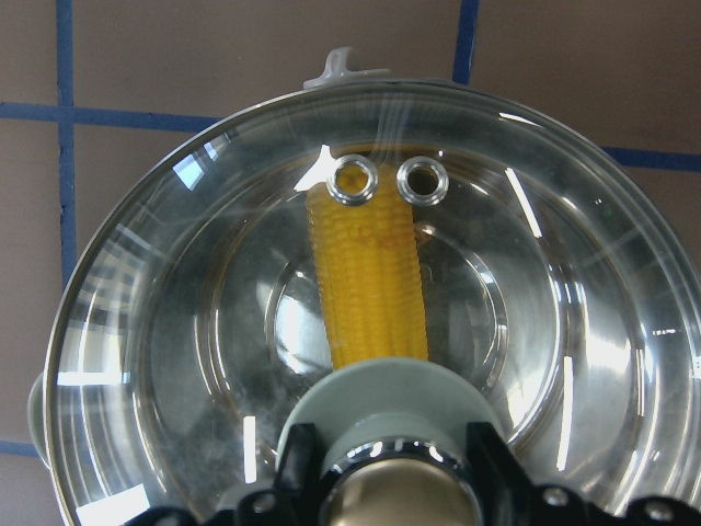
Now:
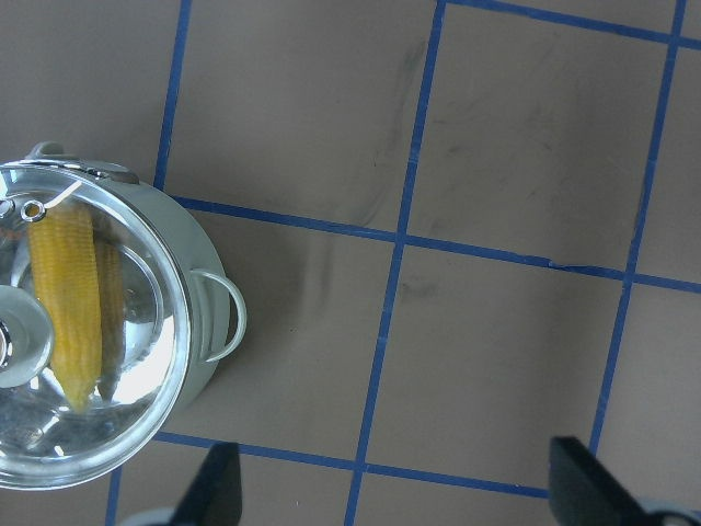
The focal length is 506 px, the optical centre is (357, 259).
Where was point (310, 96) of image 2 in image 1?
out of view
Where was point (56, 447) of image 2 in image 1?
out of view
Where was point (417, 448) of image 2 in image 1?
out of view
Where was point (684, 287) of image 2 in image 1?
out of view
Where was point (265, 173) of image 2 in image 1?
[638, 83]
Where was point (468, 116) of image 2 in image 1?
out of view
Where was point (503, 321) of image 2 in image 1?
out of view
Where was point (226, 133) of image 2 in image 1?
[569, 17]
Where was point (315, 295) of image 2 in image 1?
out of view
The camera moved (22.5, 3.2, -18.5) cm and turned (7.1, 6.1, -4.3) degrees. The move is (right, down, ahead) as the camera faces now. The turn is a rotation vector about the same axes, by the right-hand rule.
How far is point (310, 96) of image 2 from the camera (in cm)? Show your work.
Match in image 1: out of view, so can't triangulate
Estimated depth ~ 49.5 cm
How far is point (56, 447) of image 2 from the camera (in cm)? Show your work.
Match in image 1: out of view, so can't triangulate
Estimated depth ~ 41.0 cm
